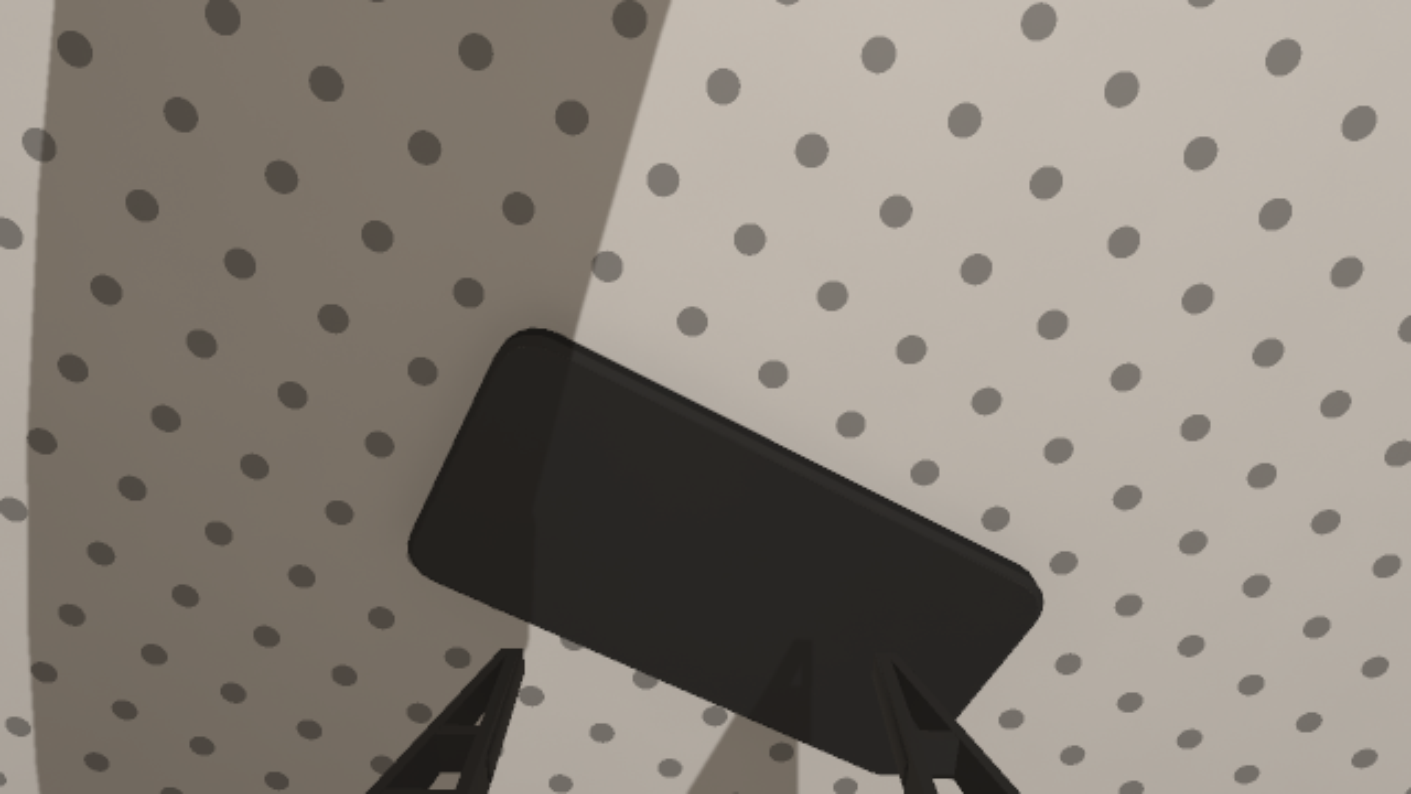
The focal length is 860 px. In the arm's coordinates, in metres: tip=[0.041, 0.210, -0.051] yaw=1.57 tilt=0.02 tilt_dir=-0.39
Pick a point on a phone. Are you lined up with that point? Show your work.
Phone: at (708, 552)
Going straight down, the gripper lands at: (701, 555)
Error right in the image ≈ 0.002 m
Error up in the image ≈ 0.001 m
Image right, in the arm's axes = (cos(yaw), sin(yaw)) = (cos(1.57), sin(1.57)) = (0.001, 1.000)
Image up, in the arm's axes = (-sin(yaw), cos(yaw)) = (-1.000, 0.001)
Move = error right × image right + error up × image up = 0.002 × (0.001, 1.000) + 0.001 × (-1.000, 0.001) = (-0.001, 0.002) m
Target = tip + move = (0.041, 0.210) + (-0.001, 0.002) = (0.040, 0.212) m
Distance to move = √((-0.001)² + 0.002²) = 0.002 m
Lined up (within 0.02 m)? 0.002 < 0.02, so yes
